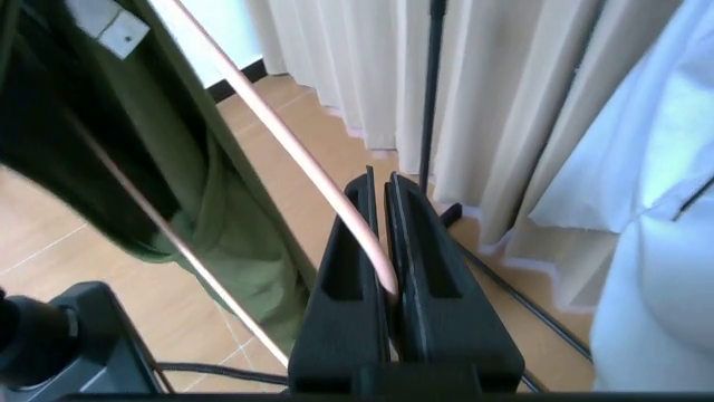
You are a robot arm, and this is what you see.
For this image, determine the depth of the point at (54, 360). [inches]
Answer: 15.1 in
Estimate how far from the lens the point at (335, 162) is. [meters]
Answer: 1.352 m
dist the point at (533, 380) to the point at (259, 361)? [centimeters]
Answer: 71.2 cm
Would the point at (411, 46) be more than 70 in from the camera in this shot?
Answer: nope
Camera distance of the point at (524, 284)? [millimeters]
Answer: 1007 mm
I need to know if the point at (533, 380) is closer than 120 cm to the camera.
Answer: yep
